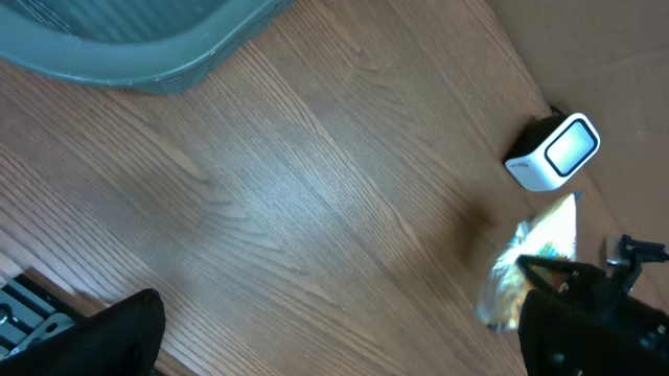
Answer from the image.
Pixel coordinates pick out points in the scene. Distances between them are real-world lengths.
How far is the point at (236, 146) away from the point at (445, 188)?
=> 0.336m.
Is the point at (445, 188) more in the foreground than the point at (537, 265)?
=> No.
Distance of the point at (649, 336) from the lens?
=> 0.334m.
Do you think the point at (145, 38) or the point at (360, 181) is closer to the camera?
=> The point at (145, 38).
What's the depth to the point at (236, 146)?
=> 0.433m.
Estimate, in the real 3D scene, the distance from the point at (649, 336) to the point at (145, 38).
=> 0.625m.
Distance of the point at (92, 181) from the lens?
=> 0.378m.
